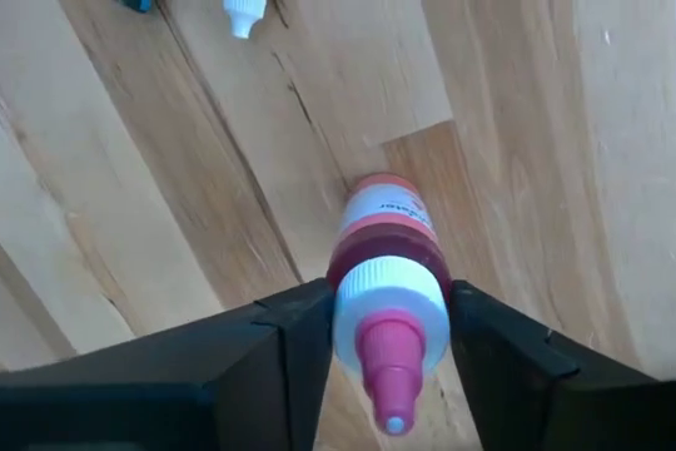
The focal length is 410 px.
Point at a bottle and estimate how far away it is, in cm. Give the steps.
Pixel: (389, 277)
Edge pixels: (336, 305), (445, 305)
Apparent size = 445 − 336 = 109 px
Physical size ≈ 2.4 cm
Depth = focal length × physical size / apparent size = 410 × 2.4 / 109 = 9.0 cm
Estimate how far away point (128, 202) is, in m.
0.179
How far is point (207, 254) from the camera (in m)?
0.187
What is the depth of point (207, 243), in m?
0.185
